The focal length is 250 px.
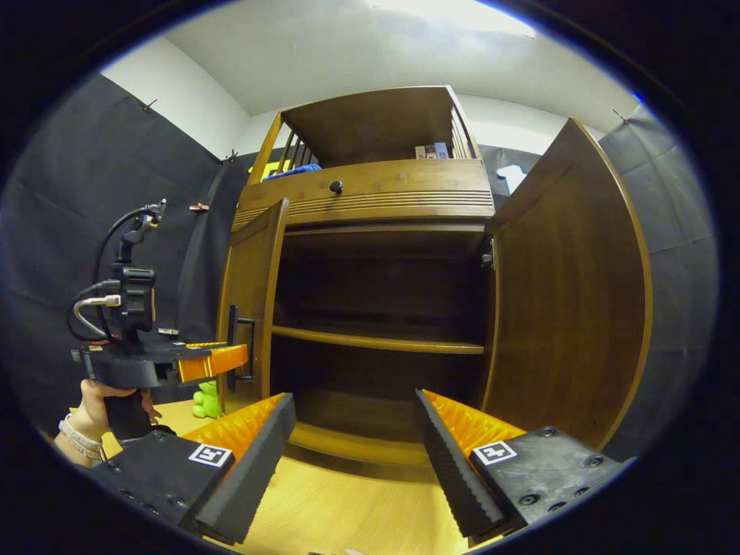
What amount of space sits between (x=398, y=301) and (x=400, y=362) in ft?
0.70

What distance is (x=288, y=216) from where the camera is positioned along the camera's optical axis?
47.6cm

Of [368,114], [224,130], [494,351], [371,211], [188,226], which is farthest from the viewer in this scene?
[224,130]

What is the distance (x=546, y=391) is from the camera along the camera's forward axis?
0.529 feet

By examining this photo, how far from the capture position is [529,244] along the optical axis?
0.23 meters

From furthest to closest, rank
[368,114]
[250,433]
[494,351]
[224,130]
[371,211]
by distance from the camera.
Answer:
[224,130] → [368,114] → [371,211] → [494,351] → [250,433]

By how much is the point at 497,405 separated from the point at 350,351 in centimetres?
53.8

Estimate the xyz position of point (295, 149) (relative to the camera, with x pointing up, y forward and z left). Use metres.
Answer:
(0.547, 0.773, 0.267)

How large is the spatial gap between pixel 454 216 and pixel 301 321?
1.980ft

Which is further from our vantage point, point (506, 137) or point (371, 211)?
point (506, 137)

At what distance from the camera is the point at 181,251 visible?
895 millimetres

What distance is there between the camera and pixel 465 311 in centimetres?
67.1

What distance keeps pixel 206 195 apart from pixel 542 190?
1.39 meters

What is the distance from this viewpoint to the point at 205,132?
114.1 cm

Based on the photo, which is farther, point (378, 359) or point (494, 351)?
point (378, 359)

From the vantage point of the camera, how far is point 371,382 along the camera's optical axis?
27.57 inches

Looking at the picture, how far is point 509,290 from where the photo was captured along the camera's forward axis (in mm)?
290

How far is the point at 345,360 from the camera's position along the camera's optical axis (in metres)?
0.73

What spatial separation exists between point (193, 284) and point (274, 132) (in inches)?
32.52

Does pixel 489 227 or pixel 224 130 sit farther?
pixel 224 130

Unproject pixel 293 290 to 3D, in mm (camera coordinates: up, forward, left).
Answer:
(-47, 774, 250)

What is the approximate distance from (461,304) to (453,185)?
16.10 inches

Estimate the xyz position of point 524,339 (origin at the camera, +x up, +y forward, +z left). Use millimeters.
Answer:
(-78, 232, -178)
